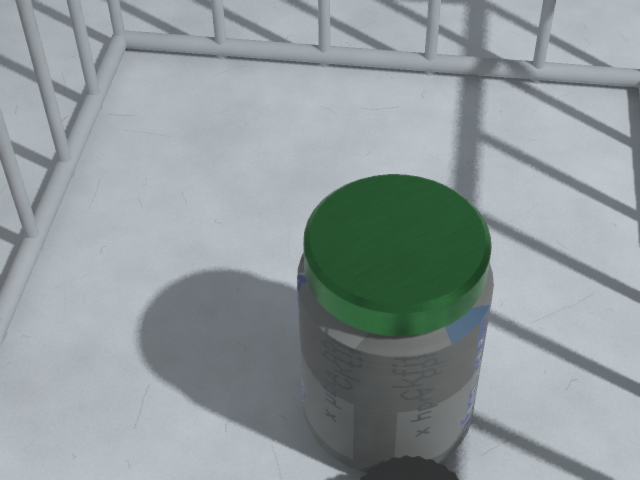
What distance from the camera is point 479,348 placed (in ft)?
1.150

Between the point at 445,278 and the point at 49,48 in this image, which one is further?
the point at 49,48

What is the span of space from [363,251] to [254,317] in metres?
0.118

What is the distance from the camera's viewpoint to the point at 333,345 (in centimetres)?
33.5

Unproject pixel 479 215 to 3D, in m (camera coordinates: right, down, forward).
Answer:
(0.051, -0.008, 0.340)

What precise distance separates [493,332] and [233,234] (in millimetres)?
121

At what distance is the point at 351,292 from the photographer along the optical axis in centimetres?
31.8

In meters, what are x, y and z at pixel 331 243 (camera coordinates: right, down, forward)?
(0.004, 0.001, 0.332)

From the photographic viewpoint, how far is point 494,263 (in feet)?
1.490

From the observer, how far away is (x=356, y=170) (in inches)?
19.42

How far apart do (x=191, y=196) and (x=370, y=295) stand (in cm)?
18.5

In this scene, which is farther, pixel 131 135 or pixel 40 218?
pixel 131 135

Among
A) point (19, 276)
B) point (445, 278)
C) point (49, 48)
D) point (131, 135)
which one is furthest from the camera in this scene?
point (49, 48)

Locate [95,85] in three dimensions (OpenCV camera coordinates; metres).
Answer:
(-0.108, -0.074, 0.513)

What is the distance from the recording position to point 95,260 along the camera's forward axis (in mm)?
458

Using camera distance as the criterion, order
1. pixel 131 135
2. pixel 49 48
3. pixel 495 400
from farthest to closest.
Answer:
pixel 49 48, pixel 131 135, pixel 495 400

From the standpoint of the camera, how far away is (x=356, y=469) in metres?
0.382

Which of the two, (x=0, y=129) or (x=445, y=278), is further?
(x=0, y=129)

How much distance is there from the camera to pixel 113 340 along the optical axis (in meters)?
0.430

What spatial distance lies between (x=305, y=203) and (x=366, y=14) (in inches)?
5.68

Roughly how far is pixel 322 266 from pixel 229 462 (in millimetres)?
104

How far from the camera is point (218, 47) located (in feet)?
1.782

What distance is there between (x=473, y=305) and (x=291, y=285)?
0.131 m
